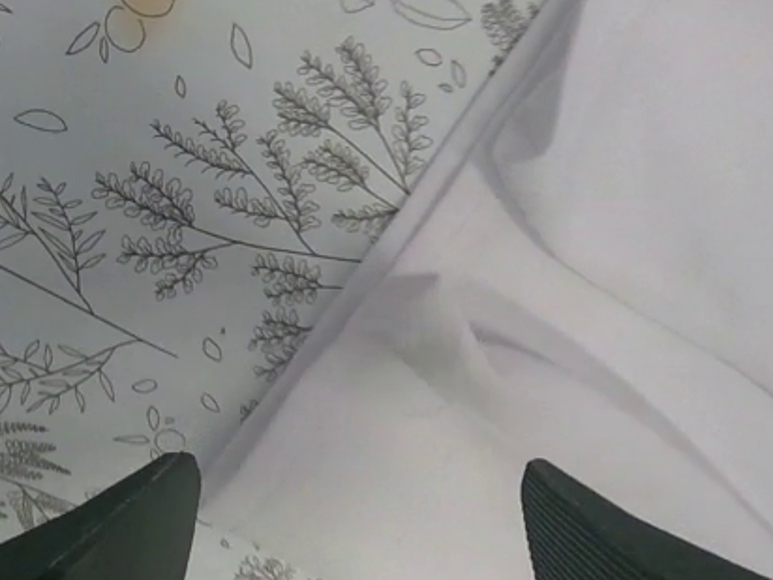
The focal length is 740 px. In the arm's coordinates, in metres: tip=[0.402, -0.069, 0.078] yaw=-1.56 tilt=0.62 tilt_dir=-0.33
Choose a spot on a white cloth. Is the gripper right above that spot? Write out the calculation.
White cloth: at (695, 290)
Going straight down, the gripper lands at: (307, 388)
Error right in the image ≈ 0.118 m
Error up in the image ≈ 0.024 m
Image right, in the arm's axes = (cos(yaw), sin(yaw)) = (cos(-1.56), sin(-1.56)) = (0.011, -1.000)
Image up, in the arm's axes = (-sin(yaw), cos(yaw)) = (1.000, 0.011)
Move = error right * image right + error up * image up = 0.118 * (0.011, -1.000) + 0.024 * (1.000, 0.011) = (0.025, -0.118) m
Goal = tip + move = (0.402, -0.069) + (0.025, -0.118) = (0.427, -0.187) m
Length of the move = sqrt(0.025^2 + (-0.118)^2) = 0.121 m
Lined up (within 0.02 m)? 0.121 >= 0.02, so no
